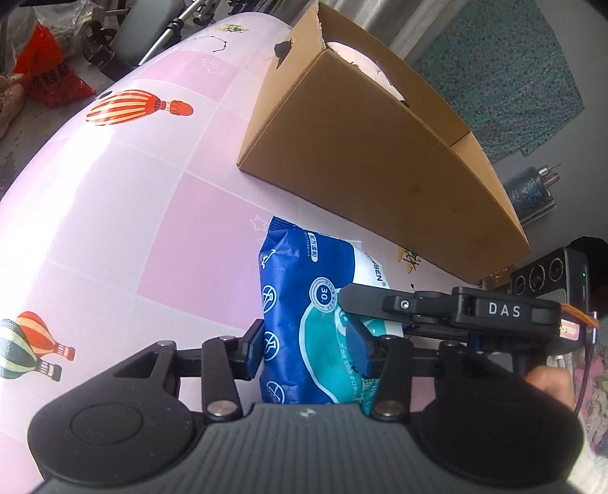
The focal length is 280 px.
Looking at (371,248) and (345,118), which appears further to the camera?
(371,248)

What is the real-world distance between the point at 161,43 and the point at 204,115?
20.27 inches

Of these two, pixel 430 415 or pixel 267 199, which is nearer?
pixel 430 415

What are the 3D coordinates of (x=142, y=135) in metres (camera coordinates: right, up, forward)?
(-0.125, 0.093, 0.172)

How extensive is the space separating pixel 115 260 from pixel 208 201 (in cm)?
7.8

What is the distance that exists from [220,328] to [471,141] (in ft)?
1.758

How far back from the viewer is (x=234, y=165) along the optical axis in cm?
21.4

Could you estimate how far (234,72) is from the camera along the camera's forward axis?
0.276m

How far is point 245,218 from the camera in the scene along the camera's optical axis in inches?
7.85

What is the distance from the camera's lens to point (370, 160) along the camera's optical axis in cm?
20.5

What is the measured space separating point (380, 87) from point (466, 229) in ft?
0.645

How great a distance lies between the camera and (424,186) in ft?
0.735

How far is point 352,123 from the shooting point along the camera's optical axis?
177 mm

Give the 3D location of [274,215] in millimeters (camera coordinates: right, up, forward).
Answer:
(-25, 33, 217)

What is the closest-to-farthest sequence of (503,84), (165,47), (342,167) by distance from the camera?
(342,167) < (165,47) < (503,84)

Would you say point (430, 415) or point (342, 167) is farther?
point (342, 167)

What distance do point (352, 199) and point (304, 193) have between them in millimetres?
43

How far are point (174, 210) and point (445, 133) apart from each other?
0.514 m

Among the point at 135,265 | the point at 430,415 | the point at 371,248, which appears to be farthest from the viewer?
the point at 371,248

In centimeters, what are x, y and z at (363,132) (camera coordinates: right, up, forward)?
(4.0, 8.8, 18.3)

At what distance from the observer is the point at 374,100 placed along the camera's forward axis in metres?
0.159

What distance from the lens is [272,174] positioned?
221mm

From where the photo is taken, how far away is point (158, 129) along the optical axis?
0.599 ft
